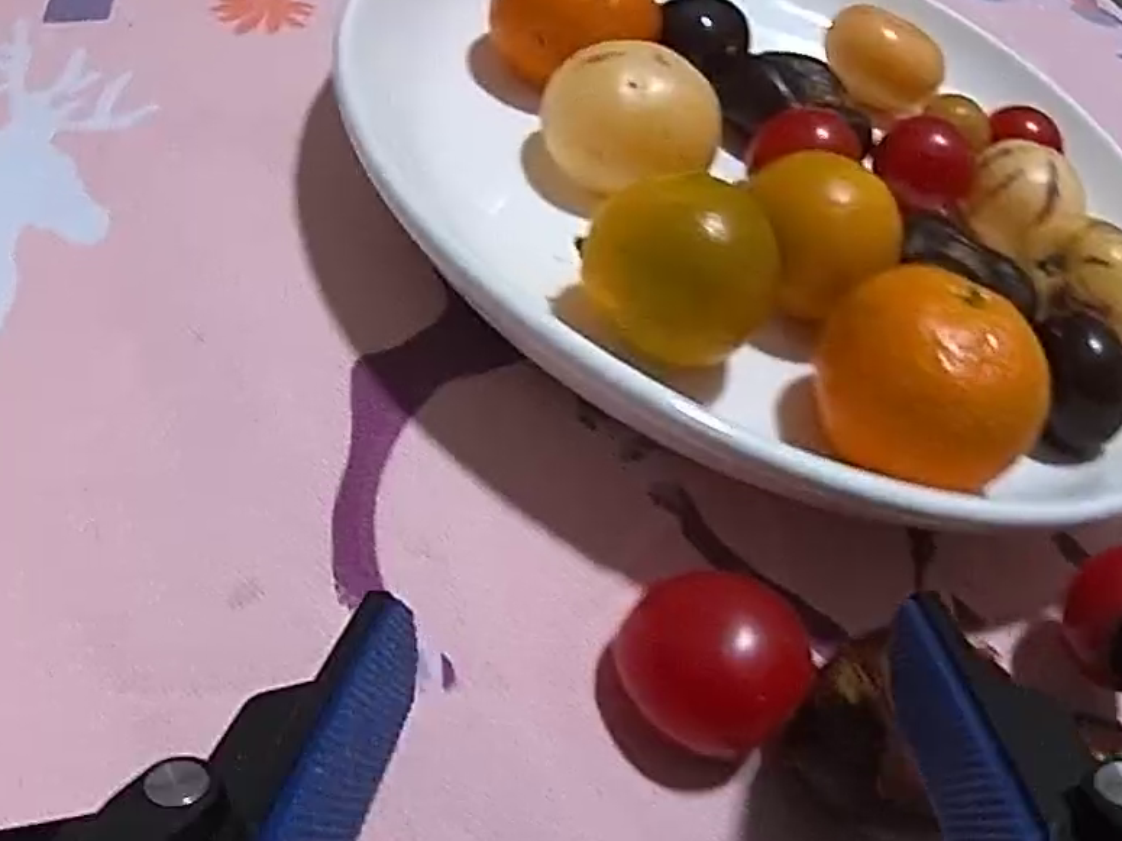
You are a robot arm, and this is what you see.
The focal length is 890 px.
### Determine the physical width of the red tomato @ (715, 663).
roughly 3.0 cm

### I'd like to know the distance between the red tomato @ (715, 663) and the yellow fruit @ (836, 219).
roughly 9.8 cm

